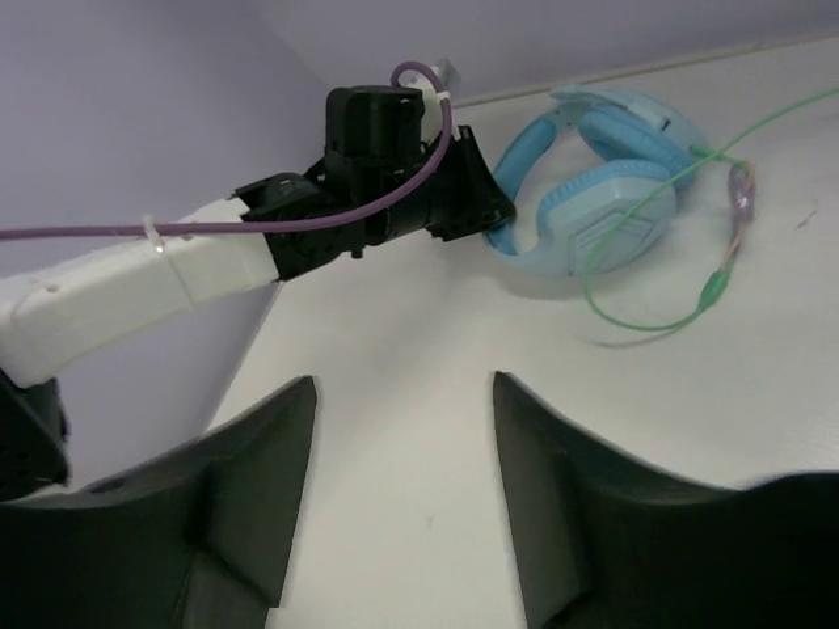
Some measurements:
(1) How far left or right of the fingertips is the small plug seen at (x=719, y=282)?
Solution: right by 0.233 m
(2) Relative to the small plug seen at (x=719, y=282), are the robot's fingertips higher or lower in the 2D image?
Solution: lower
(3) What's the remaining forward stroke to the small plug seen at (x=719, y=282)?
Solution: ~0.191 m
